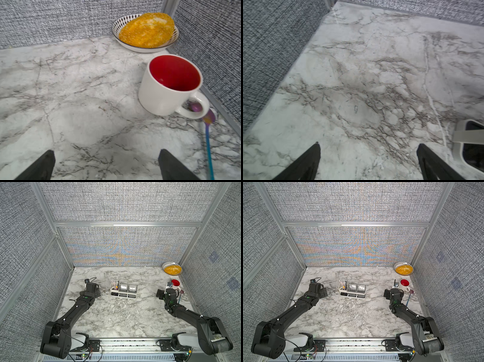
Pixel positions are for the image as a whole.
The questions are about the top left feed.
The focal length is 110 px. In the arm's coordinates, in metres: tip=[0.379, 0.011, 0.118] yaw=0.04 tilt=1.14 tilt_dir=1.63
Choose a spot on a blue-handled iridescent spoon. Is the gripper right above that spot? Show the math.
Blue-handled iridescent spoon: pixel (208, 152)
Where the gripper would land: (109, 171)
Offset right in the picture ≈ 0.164 m
Offset up in the picture ≈ 0.026 m
Picture right, in the arm's axes = (cos(yaw), sin(yaw)) = (cos(0.04), sin(0.04)) = (0.999, 0.040)
Picture up, in the arm's axes = (-sin(yaw), cos(yaw)) = (-0.040, 0.999)
Move = offset right × picture right + offset up × picture up = 0.164 × (0.999, 0.040) + 0.026 × (-0.040, 0.999) = (0.163, 0.033) m
New position = tip + move = (0.379, 0.011) + (0.163, 0.033) = (0.542, 0.044) m
Distance to move = √(0.163² + 0.033²) = 0.166 m
Lined up (within 0.02 m)? 0.166 ≥ 0.02, so no
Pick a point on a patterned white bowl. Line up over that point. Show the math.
Patterned white bowl: pixel (140, 49)
Where the gripper would land: (109, 171)
Offset right in the picture ≈ 0.090 m
Offset up in the picture ≈ 0.271 m
Picture right, in the arm's axes = (cos(yaw), sin(yaw)) = (cos(0.04), sin(0.04)) = (0.999, 0.040)
Picture up, in the arm's axes = (-sin(yaw), cos(yaw)) = (-0.040, 0.999)
Move = offset right × picture right + offset up × picture up = 0.090 × (0.999, 0.040) + 0.271 × (-0.040, 0.999) = (0.079, 0.274) m
New position = tip + move = (0.379, 0.011) + (0.079, 0.274) = (0.458, 0.285) m
Distance to move = √(0.079² + 0.274²) = 0.285 m
Lined up to begin with (within 0.02 m)? 0.285 ≥ 0.02, so no
